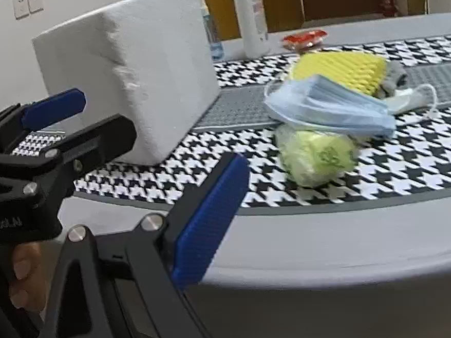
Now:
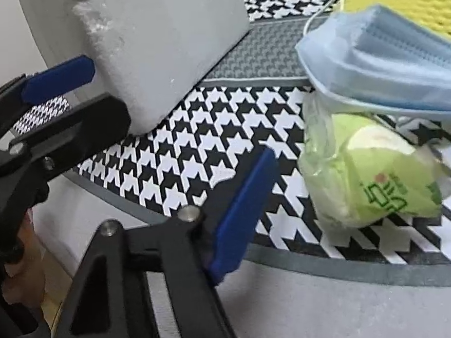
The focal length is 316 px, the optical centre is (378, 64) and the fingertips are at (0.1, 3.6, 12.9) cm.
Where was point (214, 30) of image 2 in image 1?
[199, 91]
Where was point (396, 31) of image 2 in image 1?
[329, 87]
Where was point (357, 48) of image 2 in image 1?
[309, 96]
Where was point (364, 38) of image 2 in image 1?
[312, 91]
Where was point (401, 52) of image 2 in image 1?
[332, 98]
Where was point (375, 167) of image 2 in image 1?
[323, 144]
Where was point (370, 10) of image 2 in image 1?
[312, 77]
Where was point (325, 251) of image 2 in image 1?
[299, 203]
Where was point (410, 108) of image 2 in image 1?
[337, 127]
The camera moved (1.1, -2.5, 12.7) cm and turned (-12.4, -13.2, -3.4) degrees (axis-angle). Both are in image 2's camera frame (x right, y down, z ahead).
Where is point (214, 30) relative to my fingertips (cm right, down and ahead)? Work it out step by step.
In image 1: (199, 91)
Lens distortion: too large to triangulate
Estimated depth ≈ 25.4 cm
Right of the camera ≈ -14.7 cm
Down from the camera ≈ -3.1 cm
From the fingertips = (right, down, depth) - fingertips = (-14.7, -3.1, 25.4) - (0.1, 3.6, 12.9) = (-14.8, -6.7, 12.5) cm
Between the fingers? no
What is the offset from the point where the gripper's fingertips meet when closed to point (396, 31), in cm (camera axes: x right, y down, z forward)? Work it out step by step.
In image 1: (329, 87)
Lens distortion: small
Without the rotation = (329, 87) rotated by (12.4, 13.2, 3.4) degrees = (403, 17)
Disparity in y = 17 - 31 = -14 px
Pixels from centre = 17 - 64 = -47 px
Depth = (focal length × move down - pixels from centre × move ahead) / disparity = (316 × (-2.5) - (-47) × 12.7) / (-14) = (-790 - (-596.9)) / (-14) = -193.1 / (-14) = 13.8 cm
Right of the camera = (x - centre x) × depth / focal length = (396 - 378) × 13.8 / 316 = 0.8 cm
Down from the camera = (y - centre y) × depth / focal length = (31 - 64) × 13.8 / 316 = -1.4 cm
From the fingertips = (right, down, depth) - fingertips = (0.8, -1.4, 13.8) - (0.1, 3.6, 12.9) = (0.7, -5.0, 0.9) cm
Between the fingers? no
